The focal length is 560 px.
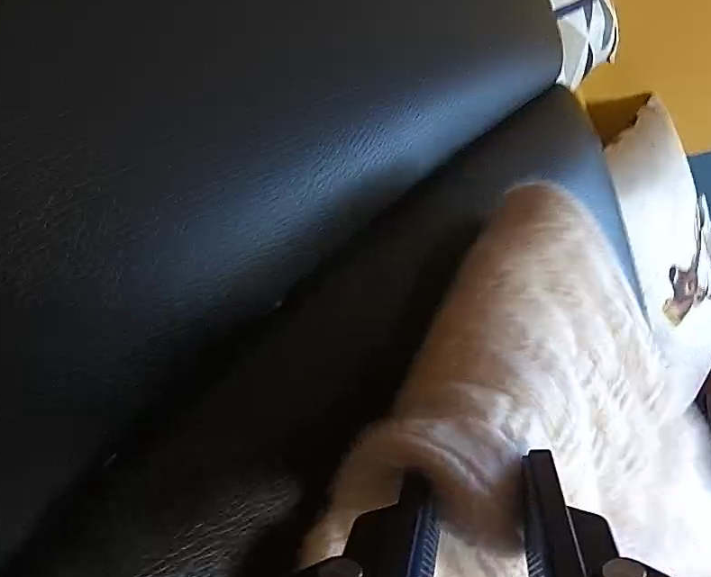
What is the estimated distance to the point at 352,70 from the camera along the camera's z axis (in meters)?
0.16

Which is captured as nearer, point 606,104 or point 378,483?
point 378,483

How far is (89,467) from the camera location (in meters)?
0.10

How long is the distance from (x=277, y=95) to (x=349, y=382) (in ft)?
0.26

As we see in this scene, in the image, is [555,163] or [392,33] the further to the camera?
[555,163]

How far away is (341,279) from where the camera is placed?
14.9 cm

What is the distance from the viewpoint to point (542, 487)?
9.7 centimetres

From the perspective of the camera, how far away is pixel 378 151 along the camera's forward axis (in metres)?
0.17

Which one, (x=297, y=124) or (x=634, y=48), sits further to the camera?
(x=634, y=48)

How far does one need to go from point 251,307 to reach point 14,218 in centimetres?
5.9

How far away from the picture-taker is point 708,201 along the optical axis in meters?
0.88

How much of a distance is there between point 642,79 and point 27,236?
38.91 inches

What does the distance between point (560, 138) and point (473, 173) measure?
0.324ft

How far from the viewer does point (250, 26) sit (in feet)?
0.44

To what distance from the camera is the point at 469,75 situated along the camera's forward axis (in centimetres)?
21.1

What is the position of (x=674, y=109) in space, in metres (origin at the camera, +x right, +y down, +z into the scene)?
(0.549, -0.332, 0.826)

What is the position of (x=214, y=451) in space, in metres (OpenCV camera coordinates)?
(-0.032, 0.034, 0.113)

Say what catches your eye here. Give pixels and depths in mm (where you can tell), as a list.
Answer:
- cream knit (537, 338)
- dark couch seat (150, 67): 112 mm
